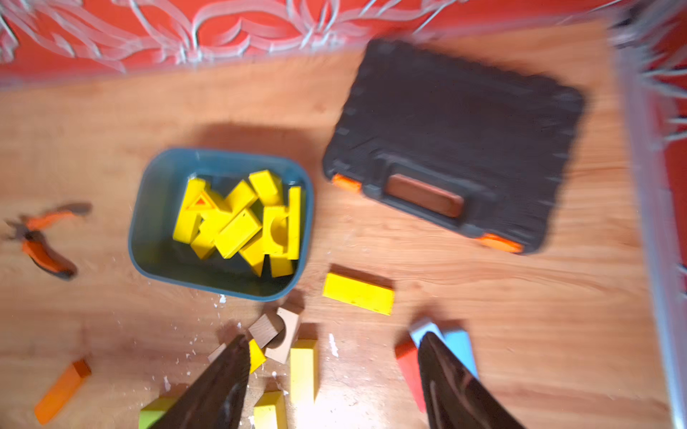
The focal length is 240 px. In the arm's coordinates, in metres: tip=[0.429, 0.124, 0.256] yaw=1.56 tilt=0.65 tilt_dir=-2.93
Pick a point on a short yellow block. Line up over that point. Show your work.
Short yellow block: pixel (366, 295)
Going straight down, the gripper lands at: (366, 282)
Error right in the image ≈ 0.000 m
Error up in the image ≈ -0.016 m
Image right, in the arm's axes = (cos(yaw), sin(yaw)) = (cos(1.56), sin(1.56)) = (0.011, 1.000)
Image up, in the arm's axes = (-sin(yaw), cos(yaw)) = (-1.000, 0.011)
Move = error right × image right + error up × image up = 0.000 × (0.011, 1.000) + (-0.016) × (-1.000, 0.011) = (0.016, 0.000) m
New position = tip + move = (0.429, 0.124) + (0.016, 0.000) = (0.445, 0.124) m
Distance to move = √(0.016² + 0.000²) = 0.016 m
Already lined up (within 0.02 m)? 0.016 < 0.02, so yes
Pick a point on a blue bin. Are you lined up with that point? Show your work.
Blue bin: pixel (165, 260)
Going straight down, the gripper lands at: (366, 282)
Error right in the image ≈ -0.289 m
Error up in the image ≈ 0.023 m
Image right, in the arm's axes = (cos(yaw), sin(yaw)) = (cos(1.56), sin(1.56)) = (0.011, 1.000)
Image up, in the arm's axes = (-sin(yaw), cos(yaw)) = (-1.000, 0.011)
Move = error right × image right + error up × image up = -0.289 × (0.011, 1.000) + 0.023 × (-1.000, 0.011) = (-0.026, -0.289) m
New position = tip + move = (0.429, 0.124) + (-0.026, -0.289) = (0.403, -0.165) m
Distance to move = √((-0.026)² + (-0.289)²) = 0.290 m
Lined up (within 0.02 m)? 0.290 ≥ 0.02, so no
